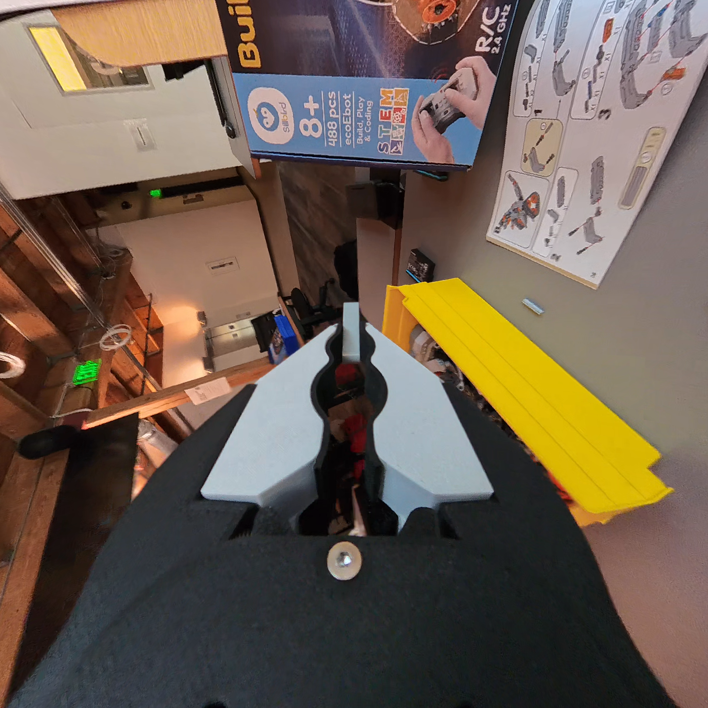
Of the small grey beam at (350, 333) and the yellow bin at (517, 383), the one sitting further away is the yellow bin.
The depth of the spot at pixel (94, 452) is 2.8 metres.
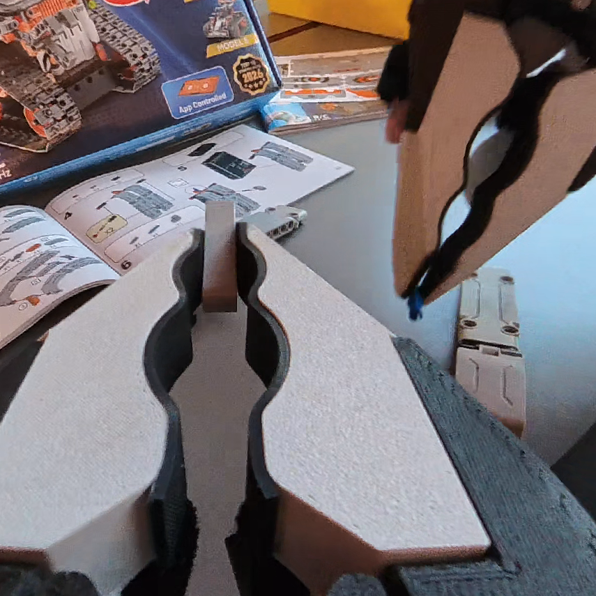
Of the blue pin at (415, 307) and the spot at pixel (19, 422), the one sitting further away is the blue pin at (415, 307).
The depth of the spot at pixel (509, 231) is 0.2 metres.
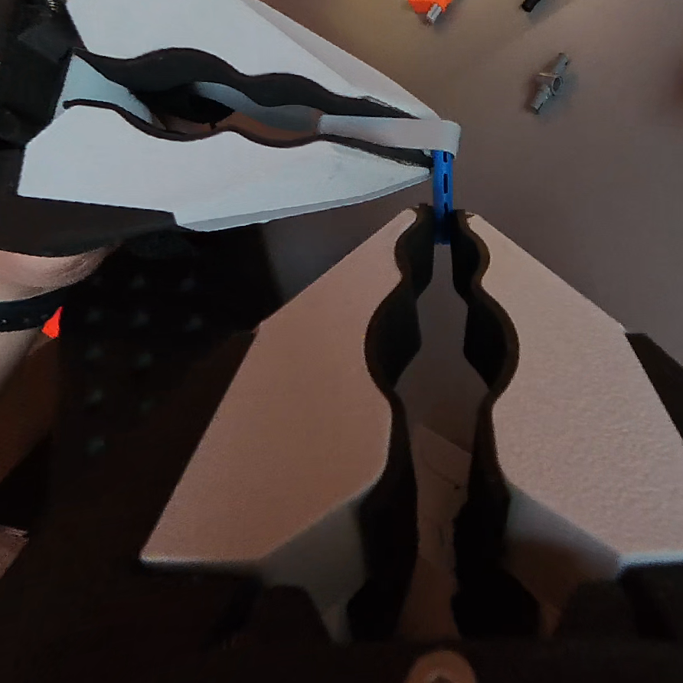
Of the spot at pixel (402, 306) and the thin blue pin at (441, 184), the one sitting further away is the thin blue pin at (441, 184).
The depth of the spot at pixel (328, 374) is 0.1 metres.
